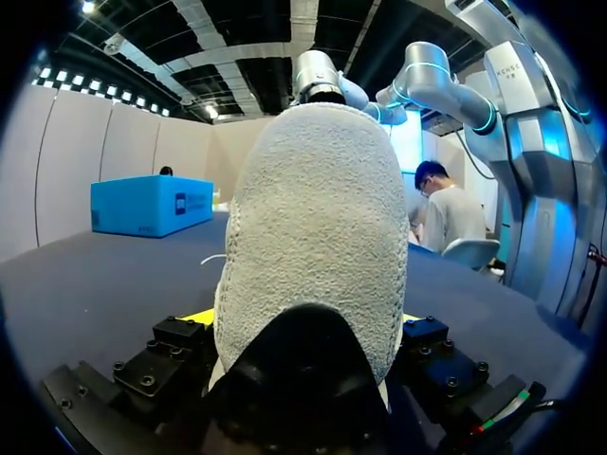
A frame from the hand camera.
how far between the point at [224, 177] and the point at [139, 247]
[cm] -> Close to 241.1 centimeters.
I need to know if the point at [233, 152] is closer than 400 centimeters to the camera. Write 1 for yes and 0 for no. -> 1
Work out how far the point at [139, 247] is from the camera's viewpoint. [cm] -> 28.4 centimeters.
